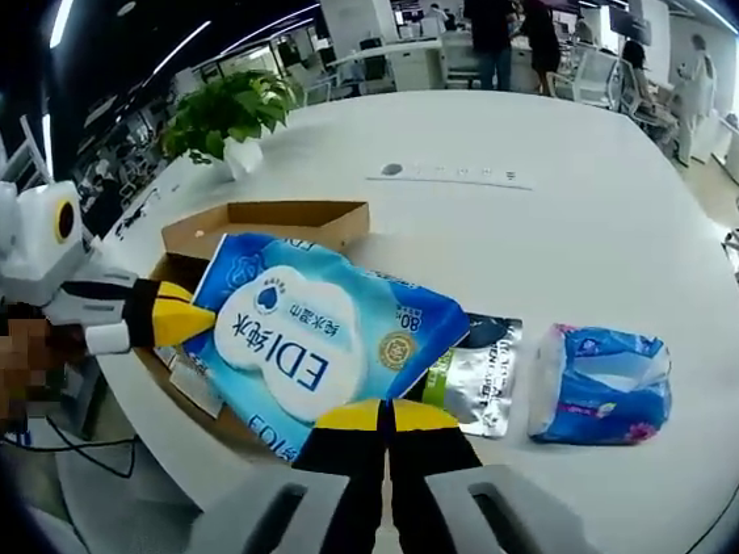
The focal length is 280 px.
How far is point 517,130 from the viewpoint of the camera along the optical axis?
0.495 metres

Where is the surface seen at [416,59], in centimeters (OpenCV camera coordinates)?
(44.9, -226.3, 218.9)

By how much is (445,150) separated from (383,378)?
49.3cm

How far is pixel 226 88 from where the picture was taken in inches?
19.22

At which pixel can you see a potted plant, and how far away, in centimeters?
(227, 113), 51.1 centimeters

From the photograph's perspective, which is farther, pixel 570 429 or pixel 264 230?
pixel 264 230

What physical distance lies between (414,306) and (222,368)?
0.120 meters

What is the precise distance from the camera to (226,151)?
593 millimetres

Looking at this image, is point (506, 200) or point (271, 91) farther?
point (271, 91)

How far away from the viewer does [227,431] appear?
0.250 m

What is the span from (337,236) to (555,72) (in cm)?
252.8

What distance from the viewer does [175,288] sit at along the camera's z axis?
0.532ft

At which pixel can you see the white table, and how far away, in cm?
[596,230], 28.4 cm

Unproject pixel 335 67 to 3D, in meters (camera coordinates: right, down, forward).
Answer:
(-0.565, -3.139, 3.261)

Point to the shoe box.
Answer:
[261, 226]

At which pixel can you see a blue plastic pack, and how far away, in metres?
(596, 381), 0.141 metres

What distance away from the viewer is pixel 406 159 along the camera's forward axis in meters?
0.496

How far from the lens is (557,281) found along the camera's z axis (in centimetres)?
26.1

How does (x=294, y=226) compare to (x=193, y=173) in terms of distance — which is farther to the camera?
(x=193, y=173)

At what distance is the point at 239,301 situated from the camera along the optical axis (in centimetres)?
16.8

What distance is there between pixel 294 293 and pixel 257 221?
1.115 feet
